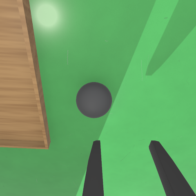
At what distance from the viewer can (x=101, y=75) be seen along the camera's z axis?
16.4 centimetres

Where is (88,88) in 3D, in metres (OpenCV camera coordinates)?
(-0.010, -0.009, 0.143)

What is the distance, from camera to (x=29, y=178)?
0.297 meters

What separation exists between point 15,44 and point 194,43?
17.8cm

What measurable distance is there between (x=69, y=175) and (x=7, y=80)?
23.1 centimetres

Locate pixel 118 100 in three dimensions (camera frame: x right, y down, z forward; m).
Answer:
(0.026, 0.003, 0.185)

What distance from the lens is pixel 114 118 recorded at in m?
0.204

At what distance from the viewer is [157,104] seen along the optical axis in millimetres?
191

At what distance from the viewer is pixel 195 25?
138 millimetres

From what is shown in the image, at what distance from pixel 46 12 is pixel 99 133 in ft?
0.558

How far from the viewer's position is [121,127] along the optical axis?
21.5 cm

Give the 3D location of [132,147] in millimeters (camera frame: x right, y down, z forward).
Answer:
(57, 83, 243)

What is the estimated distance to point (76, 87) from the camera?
17.2 cm

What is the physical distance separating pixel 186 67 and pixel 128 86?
2.56 inches

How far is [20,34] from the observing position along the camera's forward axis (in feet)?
0.433

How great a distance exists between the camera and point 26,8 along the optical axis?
0.382 feet
